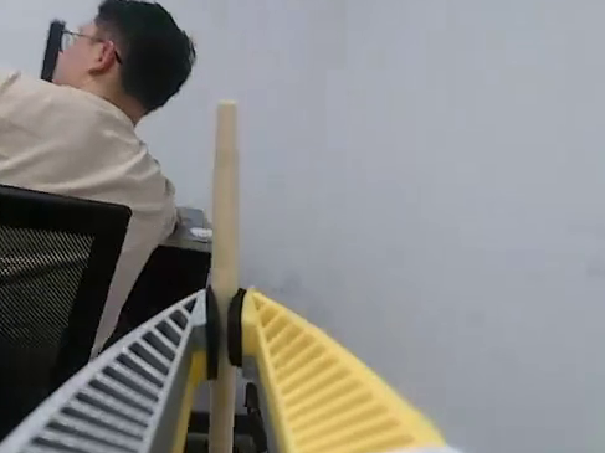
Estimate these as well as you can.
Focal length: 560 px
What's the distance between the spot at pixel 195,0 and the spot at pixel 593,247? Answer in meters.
about 1.572 m

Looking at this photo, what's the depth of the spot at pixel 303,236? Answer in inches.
about 61.0 in

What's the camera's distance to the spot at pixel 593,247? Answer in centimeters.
about 91.8 cm

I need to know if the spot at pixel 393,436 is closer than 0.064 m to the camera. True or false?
false

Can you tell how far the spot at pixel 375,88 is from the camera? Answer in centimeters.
about 137.9 cm

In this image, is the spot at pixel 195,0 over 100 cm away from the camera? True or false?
true

